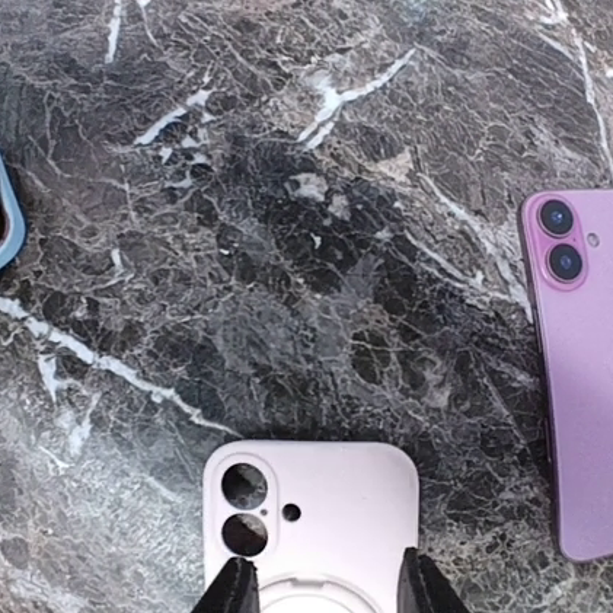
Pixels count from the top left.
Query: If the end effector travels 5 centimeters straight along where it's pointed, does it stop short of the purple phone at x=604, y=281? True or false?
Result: True
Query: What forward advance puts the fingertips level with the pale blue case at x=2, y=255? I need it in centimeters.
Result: Approx. 11.4 centimeters
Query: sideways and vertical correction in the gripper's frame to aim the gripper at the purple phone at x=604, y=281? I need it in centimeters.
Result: Right 10.7 centimeters and up 2.8 centimeters
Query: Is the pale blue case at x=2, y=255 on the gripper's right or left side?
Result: Left
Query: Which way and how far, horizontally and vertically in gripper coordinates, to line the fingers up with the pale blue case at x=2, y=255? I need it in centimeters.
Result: Left 14.0 centimeters and up 3.6 centimeters
